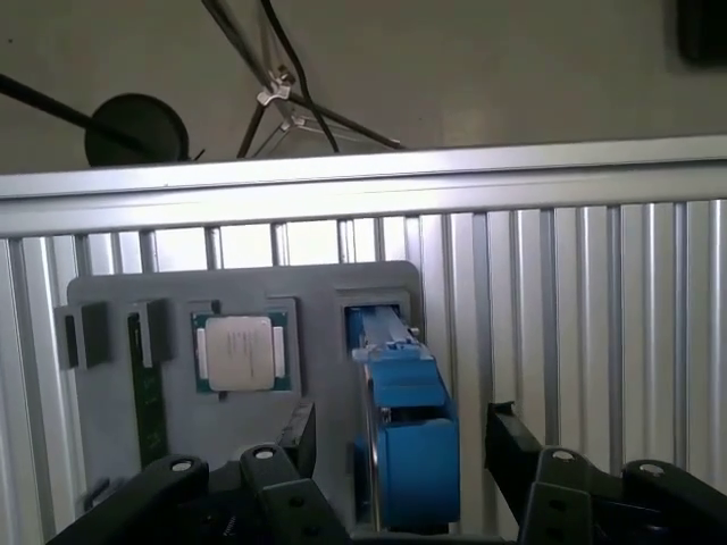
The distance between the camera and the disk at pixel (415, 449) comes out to 4.5in.
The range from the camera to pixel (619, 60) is 43.0in.
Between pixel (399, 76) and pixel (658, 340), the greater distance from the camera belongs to pixel (399, 76).
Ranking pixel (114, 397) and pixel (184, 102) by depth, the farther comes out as pixel (184, 102).
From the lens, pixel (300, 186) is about 10.4in away.
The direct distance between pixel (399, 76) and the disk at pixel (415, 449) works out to 44.0in.
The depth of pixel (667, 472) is 4.0in.
